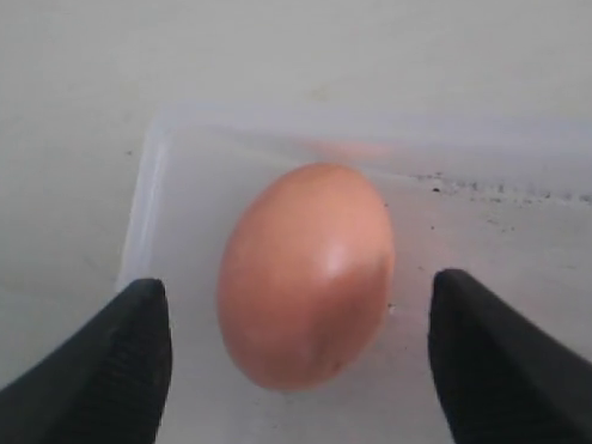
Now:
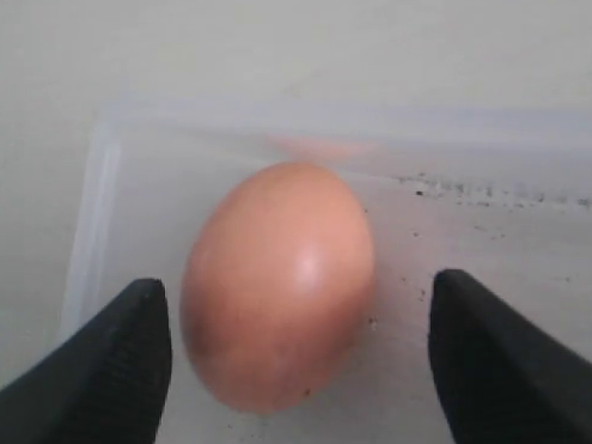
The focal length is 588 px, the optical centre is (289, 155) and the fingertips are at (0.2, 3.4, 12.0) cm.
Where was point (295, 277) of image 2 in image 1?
[320, 267]
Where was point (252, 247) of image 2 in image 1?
[283, 239]
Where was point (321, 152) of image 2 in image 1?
[343, 153]
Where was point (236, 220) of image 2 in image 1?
[269, 215]
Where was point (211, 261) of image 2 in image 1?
[245, 251]
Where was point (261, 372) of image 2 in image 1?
[288, 354]
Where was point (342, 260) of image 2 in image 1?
[364, 251]
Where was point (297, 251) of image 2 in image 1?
[322, 243]
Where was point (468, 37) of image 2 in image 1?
[479, 47]
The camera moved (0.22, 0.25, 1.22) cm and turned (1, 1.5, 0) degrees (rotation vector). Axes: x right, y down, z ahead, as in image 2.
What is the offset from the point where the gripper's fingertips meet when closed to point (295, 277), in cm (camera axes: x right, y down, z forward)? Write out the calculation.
In image 1: (320, 267)
Lens distortion: small, but the parallax is too slight for a reliable depth
Depth by eye ≈ 11.2 cm
Right of the camera = (x − centre x) × depth / focal length = (295 − 289) × 11.2 / 588 = 0.1 cm
Down from the camera = (y − centre y) × depth / focal length = (277 − 155) × 11.2 / 588 = 2.3 cm
Offset = (right, down, depth) − fingertips = (0.1, 2.3, 11.2) − (0.2, 3.4, 12.0) = (-0.1, -1.1, -0.8) cm
Between the fingers? maybe
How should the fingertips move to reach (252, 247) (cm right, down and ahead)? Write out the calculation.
In image 1: (283, 239)
Lens distortion: small, but the parallax is too slight for a reliable depth
Depth by eye ≈ 11.8 cm
Right of the camera = (x − centre x) × depth / focal length = (252 − 289) × 11.8 / 588 = -0.7 cm
Down from the camera = (y − centre y) × depth / focal length = (247 − 155) × 11.8 / 588 = 1.8 cm
Offset = (right, down, depth) − fingertips = (-0.7, 1.8, 11.8) − (0.2, 3.4, 12.0) = (-0.9, -1.6, -0.2) cm
Between the fingers? maybe
